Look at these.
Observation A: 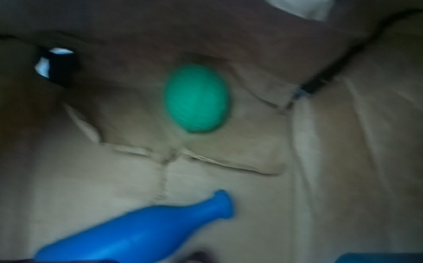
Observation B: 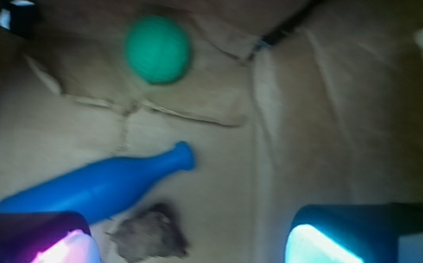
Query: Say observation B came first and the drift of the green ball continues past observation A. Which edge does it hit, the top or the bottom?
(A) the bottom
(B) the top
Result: A
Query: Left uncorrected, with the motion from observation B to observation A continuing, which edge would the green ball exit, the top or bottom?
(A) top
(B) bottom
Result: B
